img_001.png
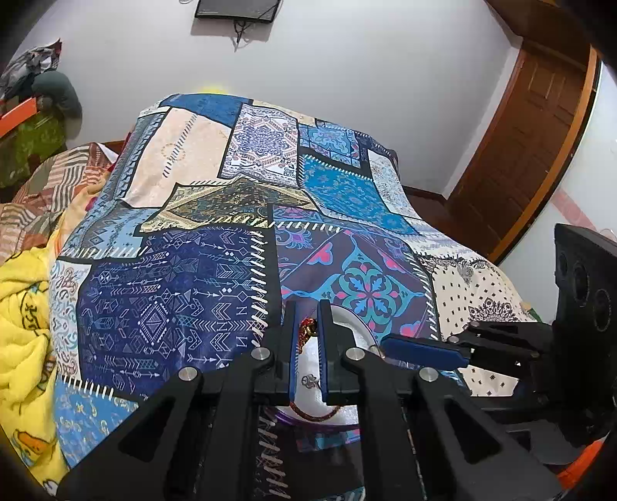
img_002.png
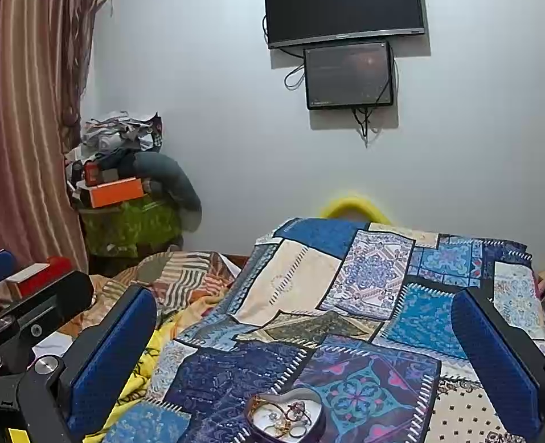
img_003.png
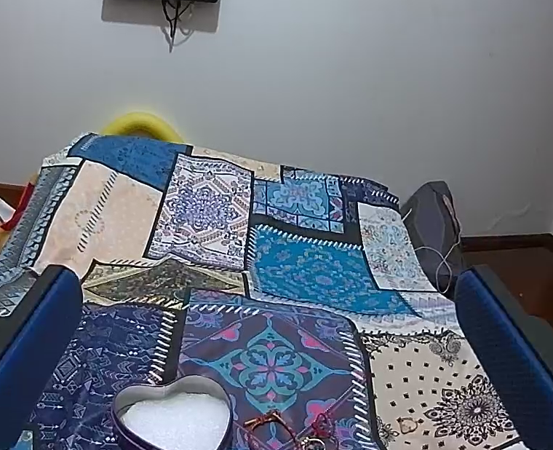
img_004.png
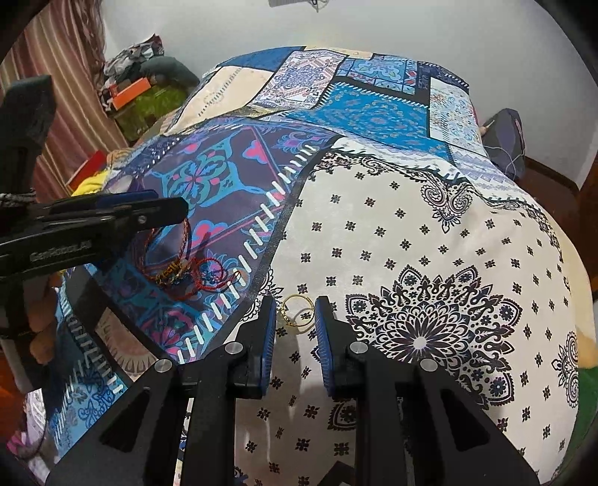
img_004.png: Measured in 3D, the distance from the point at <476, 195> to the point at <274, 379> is nineteen centimetres.
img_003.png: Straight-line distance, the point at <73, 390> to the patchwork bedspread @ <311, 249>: fifty-four centimetres.
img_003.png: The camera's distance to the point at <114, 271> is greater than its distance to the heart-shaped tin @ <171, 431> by thirty-one centimetres.
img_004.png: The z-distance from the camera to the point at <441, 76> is thirty-six centimetres.
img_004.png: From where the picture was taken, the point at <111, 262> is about seventeen centimetres away.
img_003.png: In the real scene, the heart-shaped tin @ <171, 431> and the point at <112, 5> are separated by one hundred forty-five centimetres, point to point.
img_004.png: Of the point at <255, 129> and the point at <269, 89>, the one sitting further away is the point at <269, 89>.
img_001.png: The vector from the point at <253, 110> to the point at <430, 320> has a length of sixty-four centimetres.
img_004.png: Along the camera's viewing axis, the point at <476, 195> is thirteen centimetres out.
